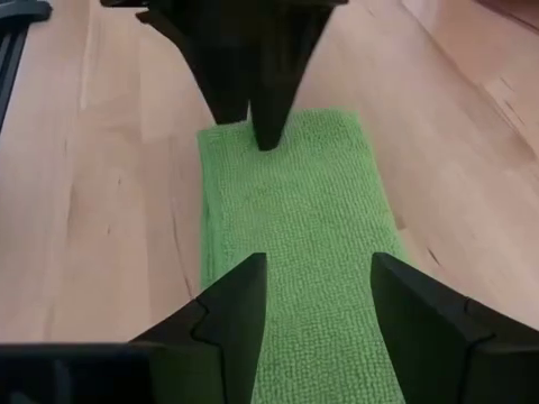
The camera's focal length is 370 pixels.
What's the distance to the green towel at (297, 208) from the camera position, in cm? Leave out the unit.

21

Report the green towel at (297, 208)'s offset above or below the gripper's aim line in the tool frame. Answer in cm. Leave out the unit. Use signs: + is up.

-2

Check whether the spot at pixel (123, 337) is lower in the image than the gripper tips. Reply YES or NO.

YES

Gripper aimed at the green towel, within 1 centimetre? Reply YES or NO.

NO

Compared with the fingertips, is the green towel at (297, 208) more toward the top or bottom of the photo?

top

